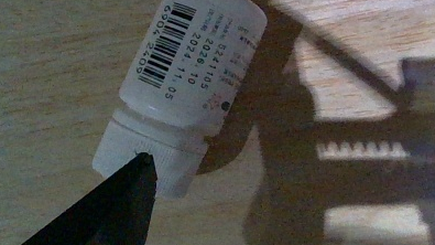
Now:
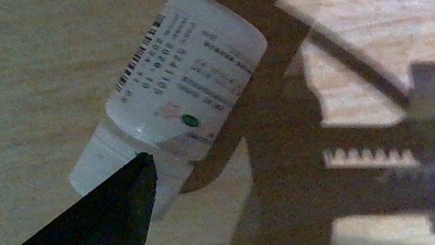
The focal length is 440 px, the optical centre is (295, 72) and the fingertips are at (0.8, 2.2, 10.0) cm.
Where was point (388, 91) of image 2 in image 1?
[379, 86]
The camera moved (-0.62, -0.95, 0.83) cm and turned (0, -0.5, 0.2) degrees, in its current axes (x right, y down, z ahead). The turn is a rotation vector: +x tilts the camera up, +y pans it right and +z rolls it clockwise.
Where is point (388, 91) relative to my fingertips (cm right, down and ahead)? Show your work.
Same point in image 1: (379, 86)
Lens distortion: small
Without the rotation = (379, 86) rotated by (0, 0.5, -0.2) degrees = (383, 86)
Parallax in x = 383 - 388 = -5 px, too small to triangulate
Depth ~ 13.3 cm
Right of the camera = (x - centre x) * depth / focal length = (388 - 295) * 13.3 / 440 = 2.8 cm
Down from the camera = (y - centre y) * depth / focal length = (91 - 72) * 13.3 / 440 = 0.6 cm
From the fingertips = (right, down, depth) - fingertips = (2.8, 0.6, 13.3) - (0.8, 2.2, 10.0) = (2.0, -1.6, 3.3) cm
If I closed now, would that point be between the fingertips? no
